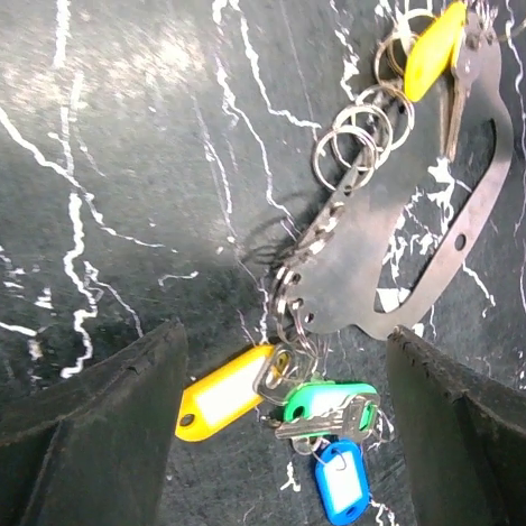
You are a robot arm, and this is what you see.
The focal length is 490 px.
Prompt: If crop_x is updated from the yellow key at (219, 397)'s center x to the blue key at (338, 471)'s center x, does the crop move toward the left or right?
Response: right

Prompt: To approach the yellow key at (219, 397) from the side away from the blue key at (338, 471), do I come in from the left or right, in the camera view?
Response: left

